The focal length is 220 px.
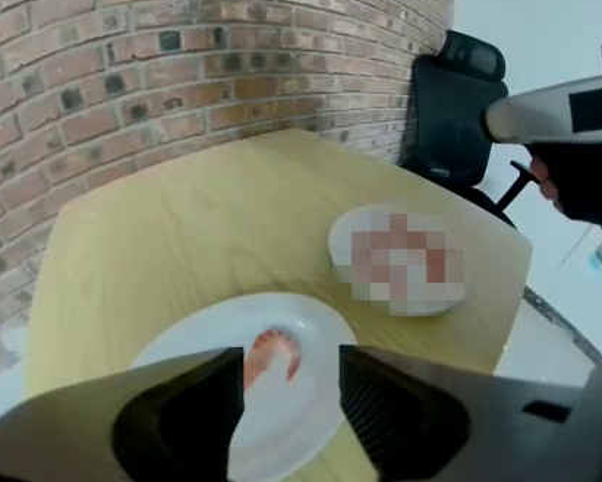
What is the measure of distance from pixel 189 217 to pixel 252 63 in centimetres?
41.1

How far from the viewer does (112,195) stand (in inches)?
13.01

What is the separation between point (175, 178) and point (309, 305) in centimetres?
35.3

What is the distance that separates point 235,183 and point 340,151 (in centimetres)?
24.2

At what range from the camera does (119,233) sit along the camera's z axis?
253 millimetres

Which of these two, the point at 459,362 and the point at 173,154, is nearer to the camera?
the point at 459,362

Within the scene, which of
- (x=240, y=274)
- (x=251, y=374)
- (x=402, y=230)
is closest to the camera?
(x=251, y=374)

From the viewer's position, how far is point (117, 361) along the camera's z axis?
137mm

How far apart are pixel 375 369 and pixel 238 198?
29.0 cm

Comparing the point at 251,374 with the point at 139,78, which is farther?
the point at 139,78

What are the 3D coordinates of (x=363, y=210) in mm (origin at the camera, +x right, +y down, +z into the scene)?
(80, -39, 272)

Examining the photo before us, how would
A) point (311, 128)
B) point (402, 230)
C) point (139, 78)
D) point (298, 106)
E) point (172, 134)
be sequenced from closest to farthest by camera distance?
point (402, 230)
point (139, 78)
point (172, 134)
point (298, 106)
point (311, 128)

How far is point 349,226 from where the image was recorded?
25.2cm

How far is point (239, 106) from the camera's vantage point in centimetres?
47.1

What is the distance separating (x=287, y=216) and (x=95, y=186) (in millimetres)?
432

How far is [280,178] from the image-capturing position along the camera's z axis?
35.9 cm

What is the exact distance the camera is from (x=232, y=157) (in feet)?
1.410

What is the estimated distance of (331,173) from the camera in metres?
0.372

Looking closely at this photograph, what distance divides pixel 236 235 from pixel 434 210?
0.279 meters

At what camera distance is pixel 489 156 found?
88.0 centimetres

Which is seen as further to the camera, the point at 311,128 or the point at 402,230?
the point at 311,128

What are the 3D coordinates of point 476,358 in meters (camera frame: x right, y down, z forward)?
(0.148, 0.099, 0.146)

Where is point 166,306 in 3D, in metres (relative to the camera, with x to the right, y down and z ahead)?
(-0.123, 0.061, 0.179)
